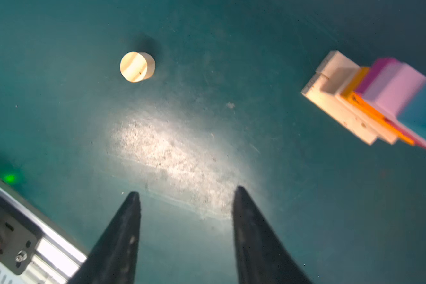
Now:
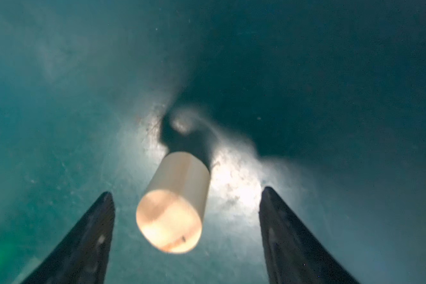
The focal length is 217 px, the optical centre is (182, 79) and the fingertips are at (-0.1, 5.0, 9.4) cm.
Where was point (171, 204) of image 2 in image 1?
[136, 56]
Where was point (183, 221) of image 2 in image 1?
[141, 61]
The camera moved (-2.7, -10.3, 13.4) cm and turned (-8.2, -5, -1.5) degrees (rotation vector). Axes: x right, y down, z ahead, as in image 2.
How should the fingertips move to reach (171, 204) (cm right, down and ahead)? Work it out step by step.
Match in image 1: (136, 56)
Lens distortion: small
Corrected for the turn = (136, 56) rotated by (8.2, 5, 1.5) degrees = (156, 23)
Parallax in y = 23 - 204 = -181 px
Pixels from centre = 23 - 79 = -56 px
Depth = (focal length * move down - pixels from centre * move ahead) / parallax = (217 * (-10.3) - (-56) * 13.4) / (-181) = (-2235.1 - (-750.4)) / (-181) = -1484.7 / (-181) = 8.2 cm
Right of the camera ≈ -0.4 cm
Down from the camera ≈ 4.5 cm
Offset = (right, down, depth) - fingertips = (-0.4, 4.5, 8.2) - (-0.1, 5.0, 9.4) = (-0.3, -0.5, -1.2) cm
Would closing now pinch that exact spot? maybe
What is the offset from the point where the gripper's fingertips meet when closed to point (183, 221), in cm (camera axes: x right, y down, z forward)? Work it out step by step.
Match in image 1: (141, 61)
Lens distortion: small
Corrected for the turn = (141, 61) rotated by (8.2, 5, 1.5) degrees = (161, 29)
Parallax in y = 29 - 221 = -192 px
Pixels from centre = 29 - 79 = -50 px
Depth = (focal length * move down - pixels from centre * move ahead) / parallax = (217 * (-10.3) - (-50) * 13.4) / (-192) = (-2235.1 - (-670)) / (-192) = -1565.1 / (-192) = 8.2 cm
Right of the camera ≈ 0.0 cm
Down from the camera ≈ 5.1 cm
Offset = (right, down, depth) - fingertips = (0.0, 5.1, 8.2) - (-0.1, 5.0, 9.4) = (0.1, 0.1, -1.2) cm
Would closing now pinch that exact spot? yes
